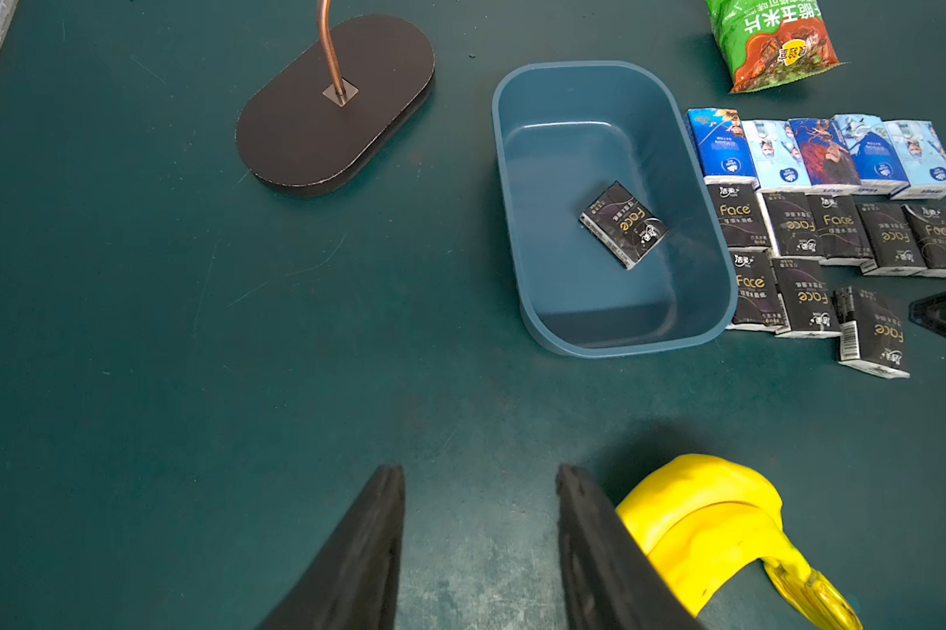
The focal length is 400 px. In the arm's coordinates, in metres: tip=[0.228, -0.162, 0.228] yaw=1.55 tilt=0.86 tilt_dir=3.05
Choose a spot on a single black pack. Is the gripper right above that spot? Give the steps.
Single black pack: pixel (872, 332)
Spot straight below the gripper: (459, 458)
Gap right in the picture ~ 0.340 m
Gap up in the picture ~ 0.088 m
Picture right, in the arm's axes = (cos(yaw), sin(yaw)) = (cos(1.55), sin(1.55)) = (0.021, 1.000)
Picture up, in the arm's axes = (-sin(yaw), cos(yaw)) = (-1.000, 0.021)
Move = gap right * picture right + gap up * picture up = 0.340 * (0.021, 1.000) + 0.088 * (-1.000, 0.021) = (-0.081, 0.342) m
Goal = tip + move = (0.228, -0.162) + (-0.081, 0.342) = (0.147, 0.180) m
Length of the move = sqrt((-0.081)**2 + 0.342**2) = 0.351 m
Lined up (within 0.02 m)? 0.351 >= 0.02, so no
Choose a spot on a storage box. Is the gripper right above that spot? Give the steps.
Storage box: pixel (583, 66)
Spot straight below the gripper: (459, 458)
Gap right in the picture ~ 0.102 m
Gap up in the picture ~ 0.297 m
Picture right, in the arm's axes = (cos(yaw), sin(yaw)) = (cos(1.55), sin(1.55)) = (0.021, 1.000)
Picture up, in the arm's axes = (-sin(yaw), cos(yaw)) = (-1.000, 0.021)
Move = gap right * picture right + gap up * picture up = 0.102 * (0.021, 1.000) + 0.297 * (-1.000, 0.021) = (-0.295, 0.108) m
Goal = tip + move = (0.228, -0.162) + (-0.295, 0.108) = (-0.067, -0.054) m
Length of the move = sqrt((-0.295)**2 + 0.108**2) = 0.314 m
Lined up (within 0.02 m)? 0.314 >= 0.02, so no
